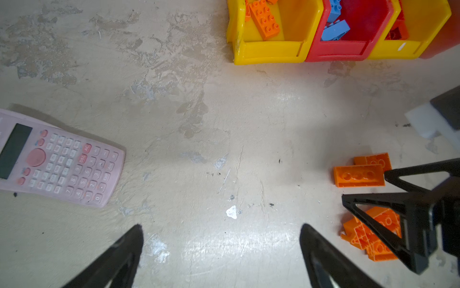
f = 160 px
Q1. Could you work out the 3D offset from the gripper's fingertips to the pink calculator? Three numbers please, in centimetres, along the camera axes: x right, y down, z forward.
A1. [-20.4, -2.0, 10.7]

